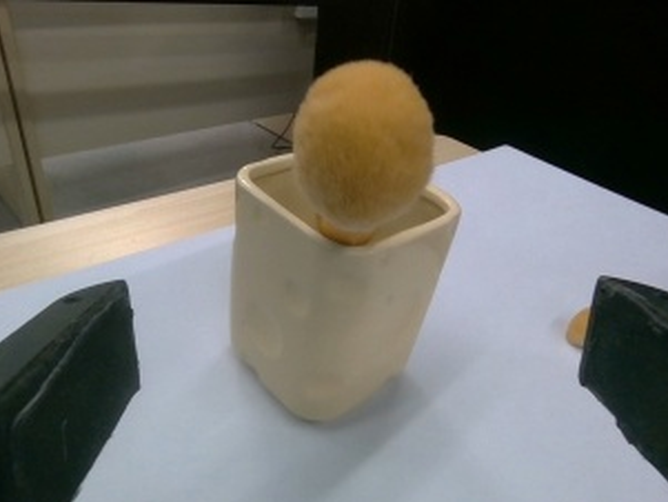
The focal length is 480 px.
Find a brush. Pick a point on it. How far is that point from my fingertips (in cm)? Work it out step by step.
Where the fingertips would meet: at (355, 294), depth ≈ 11.2 cm
Brush: at (365, 134), depth ≈ 12.1 cm
Ahead = object depth - fingertip depth = 12.1 - 11.2 = 0.9 cm
Right of the fingertips ≈ 0.3 cm
Down from the fingertips ≈ -4.0 cm
Distance = sqrt(ahead^2 + right^2 + down^2) = sqrt(0.9^2 + 0.3^2 + (-4.0)^2) = 4.1 cm
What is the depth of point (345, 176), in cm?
12.7
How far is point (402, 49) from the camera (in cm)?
137.1
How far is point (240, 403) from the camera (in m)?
0.245
